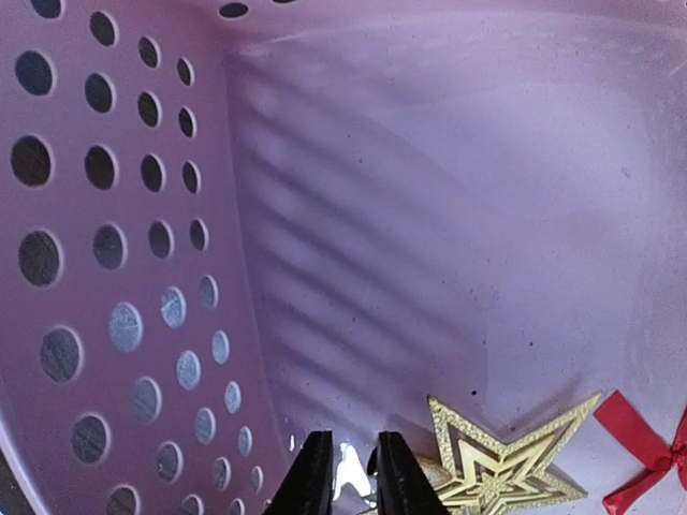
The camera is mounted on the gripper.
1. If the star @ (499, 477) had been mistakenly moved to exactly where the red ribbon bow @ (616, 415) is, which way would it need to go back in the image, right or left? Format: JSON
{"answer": "left"}
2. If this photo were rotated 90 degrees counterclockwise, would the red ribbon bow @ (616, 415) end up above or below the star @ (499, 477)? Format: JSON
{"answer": "above"}
